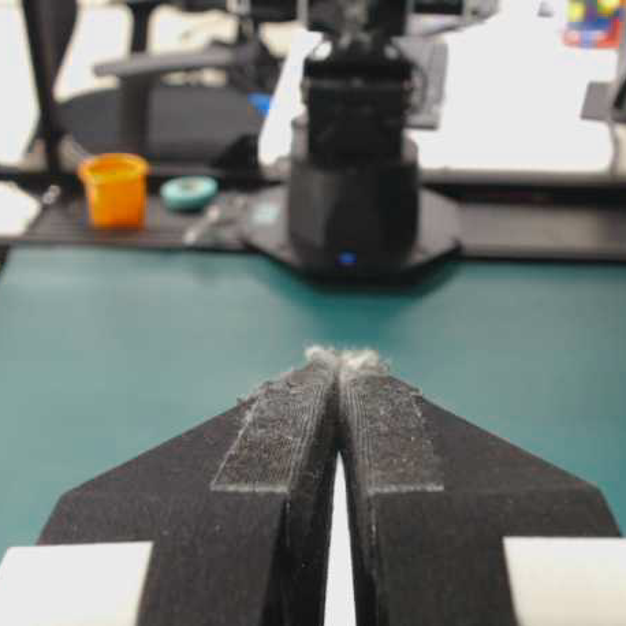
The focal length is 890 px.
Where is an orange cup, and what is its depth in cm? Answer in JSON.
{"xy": [115, 178], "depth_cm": 89.4}
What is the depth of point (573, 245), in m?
0.889
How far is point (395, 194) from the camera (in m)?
0.806
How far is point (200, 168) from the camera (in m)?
1.034
